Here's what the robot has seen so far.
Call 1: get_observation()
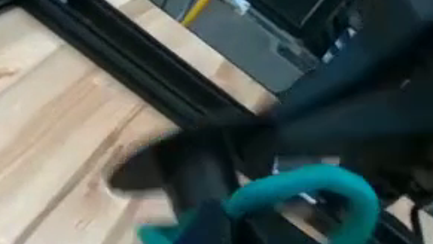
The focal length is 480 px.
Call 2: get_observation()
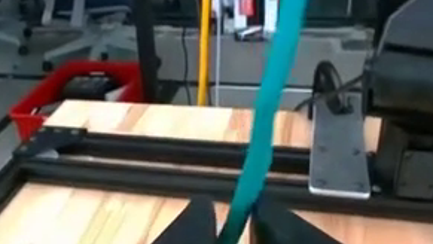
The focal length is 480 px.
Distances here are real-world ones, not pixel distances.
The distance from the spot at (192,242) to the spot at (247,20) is 123 in.
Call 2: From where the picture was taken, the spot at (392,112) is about 15 in away.
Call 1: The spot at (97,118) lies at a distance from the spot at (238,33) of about 98 in.
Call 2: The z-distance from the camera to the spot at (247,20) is 123 in.
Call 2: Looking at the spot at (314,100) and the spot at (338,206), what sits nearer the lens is the spot at (338,206).
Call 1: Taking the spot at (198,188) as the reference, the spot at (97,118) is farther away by 9 in.
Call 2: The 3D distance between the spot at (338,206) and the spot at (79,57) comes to 102 in.
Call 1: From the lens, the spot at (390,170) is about 7 in away.
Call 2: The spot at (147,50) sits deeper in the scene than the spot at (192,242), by 78 in.
